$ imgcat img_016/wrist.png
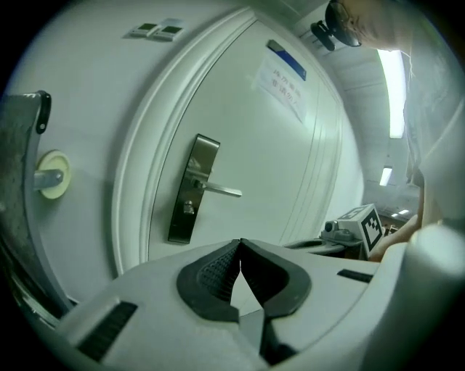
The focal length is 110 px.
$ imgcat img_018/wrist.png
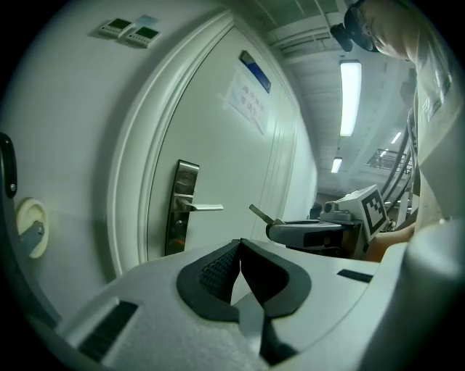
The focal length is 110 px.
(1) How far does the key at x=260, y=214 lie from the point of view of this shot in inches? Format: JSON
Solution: {"result_in": 7}
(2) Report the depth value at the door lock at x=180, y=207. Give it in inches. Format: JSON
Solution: {"result_in": 13}
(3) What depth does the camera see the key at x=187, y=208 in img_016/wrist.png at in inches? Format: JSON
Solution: {"result_in": 12}
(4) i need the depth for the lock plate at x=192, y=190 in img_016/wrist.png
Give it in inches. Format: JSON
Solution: {"result_in": 12}
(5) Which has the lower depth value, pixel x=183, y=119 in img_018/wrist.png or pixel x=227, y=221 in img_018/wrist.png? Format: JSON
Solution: {"result": "pixel x=183, y=119 in img_018/wrist.png"}
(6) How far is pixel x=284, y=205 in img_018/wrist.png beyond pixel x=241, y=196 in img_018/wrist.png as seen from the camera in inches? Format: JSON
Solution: {"result_in": 16}
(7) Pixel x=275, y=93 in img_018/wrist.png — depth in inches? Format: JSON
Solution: {"result_in": 25}
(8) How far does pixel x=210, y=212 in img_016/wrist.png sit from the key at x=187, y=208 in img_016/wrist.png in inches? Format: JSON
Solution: {"result_in": 3}
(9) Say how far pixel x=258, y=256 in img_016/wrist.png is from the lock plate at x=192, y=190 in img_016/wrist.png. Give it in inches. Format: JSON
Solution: {"result_in": 10}
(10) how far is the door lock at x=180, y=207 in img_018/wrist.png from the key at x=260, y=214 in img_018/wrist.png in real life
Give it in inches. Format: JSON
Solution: {"result_in": 10}
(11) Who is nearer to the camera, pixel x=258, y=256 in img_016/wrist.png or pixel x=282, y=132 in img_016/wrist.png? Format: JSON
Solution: {"result": "pixel x=258, y=256 in img_016/wrist.png"}
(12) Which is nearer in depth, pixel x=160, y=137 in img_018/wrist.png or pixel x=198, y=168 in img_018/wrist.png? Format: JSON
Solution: {"result": "pixel x=160, y=137 in img_018/wrist.png"}
